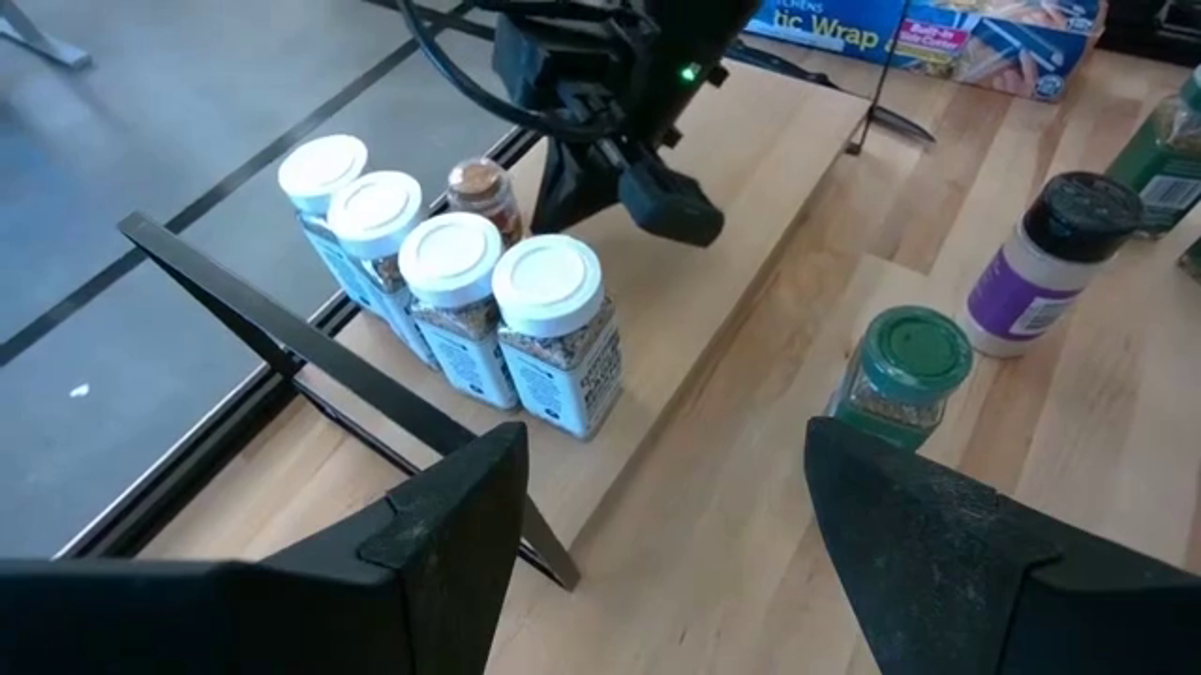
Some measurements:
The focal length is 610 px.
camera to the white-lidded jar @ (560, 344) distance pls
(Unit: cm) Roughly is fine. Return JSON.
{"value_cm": 25}
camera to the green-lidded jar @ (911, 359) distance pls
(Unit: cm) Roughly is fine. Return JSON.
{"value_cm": 26}
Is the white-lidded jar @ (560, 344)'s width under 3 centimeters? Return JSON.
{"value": false}
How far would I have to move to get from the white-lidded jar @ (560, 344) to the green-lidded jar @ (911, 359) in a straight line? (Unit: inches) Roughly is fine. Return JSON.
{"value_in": 6}
